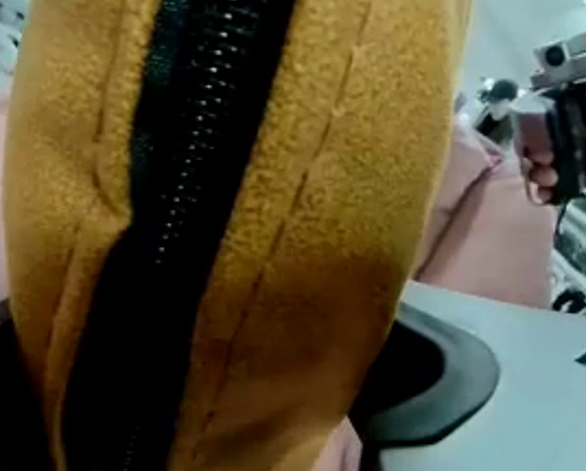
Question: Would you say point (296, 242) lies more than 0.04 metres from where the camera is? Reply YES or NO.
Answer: YES

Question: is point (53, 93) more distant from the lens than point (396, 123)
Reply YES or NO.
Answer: NO

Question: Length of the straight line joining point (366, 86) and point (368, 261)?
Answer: Approximately 0.041 metres

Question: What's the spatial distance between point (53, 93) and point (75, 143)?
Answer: Approximately 0.013 metres

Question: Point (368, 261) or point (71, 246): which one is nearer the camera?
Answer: Point (71, 246)

